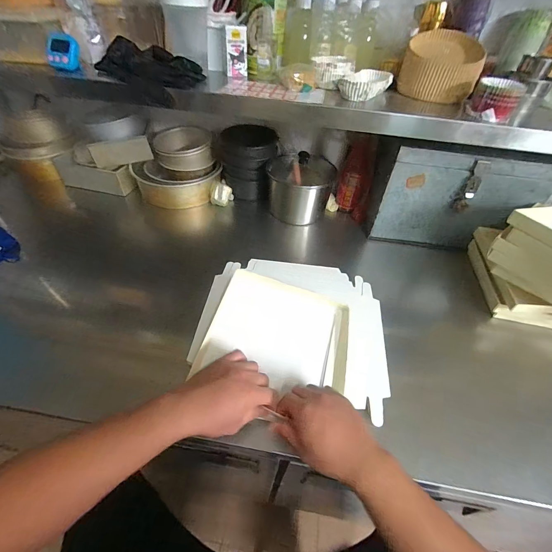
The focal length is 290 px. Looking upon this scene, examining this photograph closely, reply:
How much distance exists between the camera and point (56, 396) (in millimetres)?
1392

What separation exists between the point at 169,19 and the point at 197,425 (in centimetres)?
75.2

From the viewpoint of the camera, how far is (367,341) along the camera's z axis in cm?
54.3

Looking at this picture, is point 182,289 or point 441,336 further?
point 182,289

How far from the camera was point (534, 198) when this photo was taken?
2.102 ft

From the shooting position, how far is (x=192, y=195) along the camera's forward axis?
2.724ft

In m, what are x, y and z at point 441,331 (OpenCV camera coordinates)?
(0.439, 0.149, 0.772)

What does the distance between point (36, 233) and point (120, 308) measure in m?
0.454

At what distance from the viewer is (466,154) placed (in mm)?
596

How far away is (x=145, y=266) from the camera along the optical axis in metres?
1.420

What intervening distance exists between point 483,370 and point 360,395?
0.415 meters

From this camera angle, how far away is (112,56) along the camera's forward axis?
61.8cm

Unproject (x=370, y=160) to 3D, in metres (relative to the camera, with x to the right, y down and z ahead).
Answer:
(0.256, -0.313, 0.784)

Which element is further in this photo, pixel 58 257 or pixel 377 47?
pixel 58 257

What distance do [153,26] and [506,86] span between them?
28.57 inches

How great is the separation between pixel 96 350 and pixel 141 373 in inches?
13.02

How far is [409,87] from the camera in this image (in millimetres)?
604

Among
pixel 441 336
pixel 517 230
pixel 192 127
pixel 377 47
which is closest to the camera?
pixel 517 230

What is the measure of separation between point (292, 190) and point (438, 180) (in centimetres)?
35.1

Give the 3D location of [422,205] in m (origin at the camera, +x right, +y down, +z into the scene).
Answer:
(0.350, -0.167, 0.691)

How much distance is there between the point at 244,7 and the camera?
0.605 m

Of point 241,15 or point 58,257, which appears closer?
point 241,15

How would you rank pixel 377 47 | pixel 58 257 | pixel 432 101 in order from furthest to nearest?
pixel 58 257
pixel 377 47
pixel 432 101
